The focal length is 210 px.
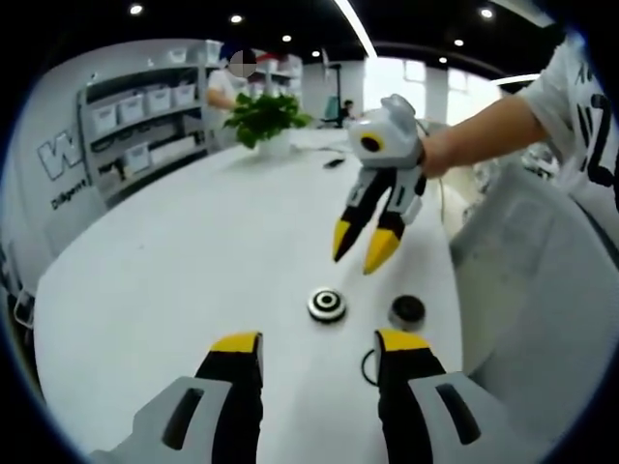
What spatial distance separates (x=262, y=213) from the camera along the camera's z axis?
0.42m

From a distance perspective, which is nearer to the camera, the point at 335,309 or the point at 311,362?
the point at 311,362

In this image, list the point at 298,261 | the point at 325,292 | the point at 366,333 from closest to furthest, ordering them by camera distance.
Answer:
the point at 366,333, the point at 325,292, the point at 298,261

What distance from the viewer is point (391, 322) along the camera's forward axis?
20.2 cm

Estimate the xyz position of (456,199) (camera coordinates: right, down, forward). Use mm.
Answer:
(1827, -500, 2199)

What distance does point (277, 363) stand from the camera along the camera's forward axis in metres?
0.17

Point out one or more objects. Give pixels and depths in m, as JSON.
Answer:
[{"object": "wheel", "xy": [328, 304], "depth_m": 0.209}]

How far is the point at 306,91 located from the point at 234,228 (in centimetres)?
519.4

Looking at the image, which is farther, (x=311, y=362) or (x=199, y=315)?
(x=199, y=315)

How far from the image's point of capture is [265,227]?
1.223ft

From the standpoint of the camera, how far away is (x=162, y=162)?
5.495ft

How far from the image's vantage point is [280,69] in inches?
118.88

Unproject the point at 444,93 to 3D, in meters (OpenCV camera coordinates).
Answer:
(3.074, -3.461, 3.271)

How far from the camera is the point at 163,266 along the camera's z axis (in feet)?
0.95

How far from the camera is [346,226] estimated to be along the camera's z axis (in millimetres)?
236

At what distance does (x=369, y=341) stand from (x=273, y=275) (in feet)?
0.50

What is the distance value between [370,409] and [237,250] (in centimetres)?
29.1

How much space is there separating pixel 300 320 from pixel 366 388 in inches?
4.06
